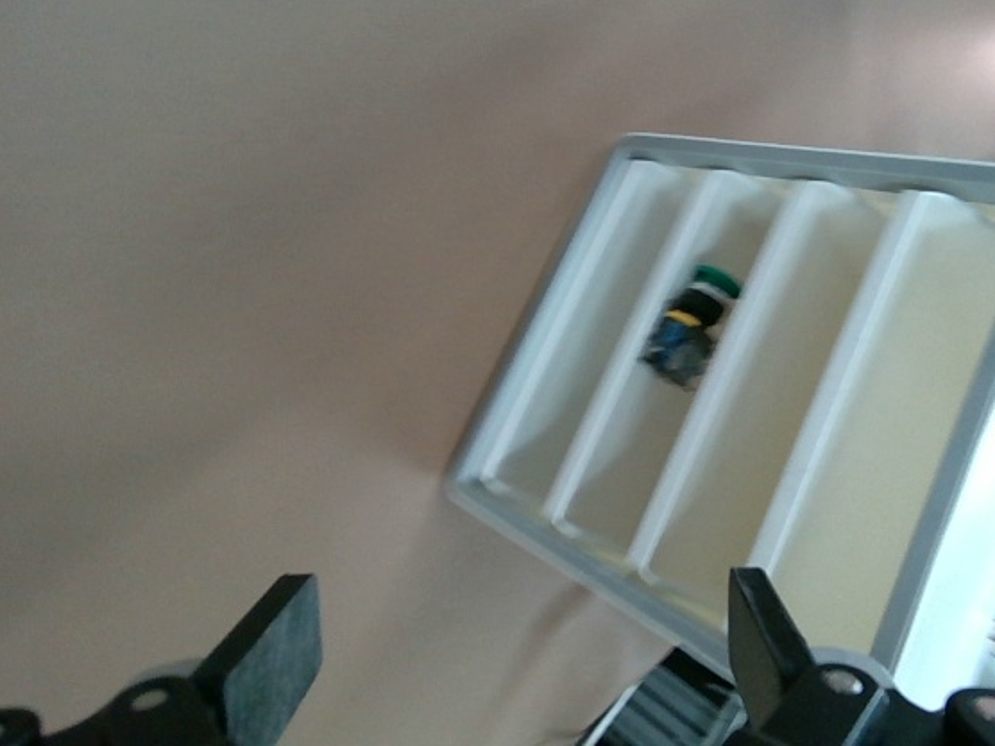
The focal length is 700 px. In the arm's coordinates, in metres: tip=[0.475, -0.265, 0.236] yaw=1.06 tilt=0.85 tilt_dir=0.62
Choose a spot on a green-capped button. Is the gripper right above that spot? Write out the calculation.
Green-capped button: at (693, 321)
Going straight down, the gripper lands at: (171, 316)
Gap right in the picture: about 0.263 m
Gap up in the picture: about -0.053 m
Picture right, in the arm's axes = (cos(yaw), sin(yaw)) = (cos(1.06), sin(1.06)) = (0.489, 0.872)
Picture up, in the arm's axes = (-sin(yaw), cos(yaw)) = (-0.872, 0.489)
Move = gap right * picture right + gap up * picture up = 0.263 * (0.489, 0.872) + (-0.053) * (-0.872, 0.489) = (0.175, 0.203) m
Goal = tip + move = (0.475, -0.265) + (0.175, 0.203) = (0.650, -0.062) m
Length of the move = sqrt(0.175^2 + 0.203^2) = 0.268 m
Lined up (within 0.02 m)? 0.268 >= 0.02, so no
